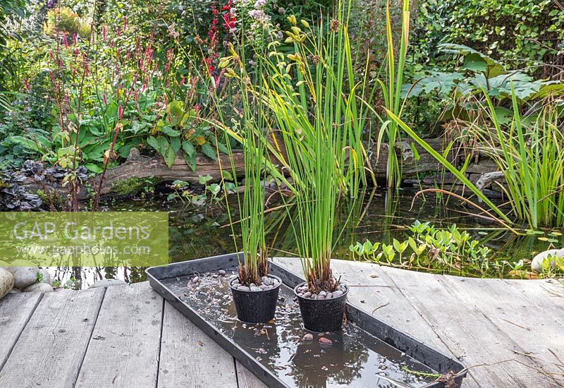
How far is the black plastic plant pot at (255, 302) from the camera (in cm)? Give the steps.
Edge pixels: (229, 284), (281, 284)
Real span ≈ 15.7 cm
Apparent span = 281 − 229 = 52 px
Focal length ≈ 520 px
Distance from the camera = focal length × real span ÷ apparent span = 520 × 15.7 ÷ 52 = 157.0 cm
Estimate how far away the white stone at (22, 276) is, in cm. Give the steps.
Edge pixels: (6, 268), (38, 268)
Real span ≈ 13.0 cm
Apparent span = 38 − 6 = 32 px
Distance from the camera = focal length × real span ÷ apparent span = 520 × 13.0 ÷ 32 = 211.2 cm
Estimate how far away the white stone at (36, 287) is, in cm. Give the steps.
Edge pixels: (23, 290), (54, 290)
Real span ≈ 12.8 cm
Apparent span = 54 − 23 = 31 px
Distance from the camera = focal length × real span ÷ apparent span = 520 × 12.8 ÷ 31 = 214.7 cm
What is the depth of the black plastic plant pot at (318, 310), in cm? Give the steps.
Edge pixels: (293, 290), (348, 290)
Real span ≈ 16.0 cm
Apparent span = 348 − 293 = 55 px
Distance from the camera = focal length × real span ÷ apparent span = 520 × 16.0 ÷ 55 = 151.3 cm
